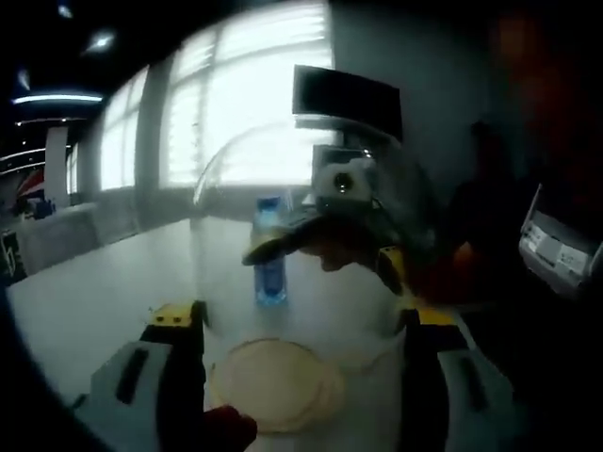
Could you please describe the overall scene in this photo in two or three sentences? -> A wide-angle camera on a gripper looks out over a white table in a dim indoor room with bright windows behind it. A blue bottle stands on the table, and a round, pale tan object lies nearer the camera, between the gripper's jaws. Other equipment and dark shapes can be seen around the edges.
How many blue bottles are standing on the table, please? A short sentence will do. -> There is one blue bottle on the table.
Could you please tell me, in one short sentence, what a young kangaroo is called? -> A young kangaroo is called a joey.
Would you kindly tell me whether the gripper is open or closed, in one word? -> Open
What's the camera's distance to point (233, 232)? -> 0.864 metres
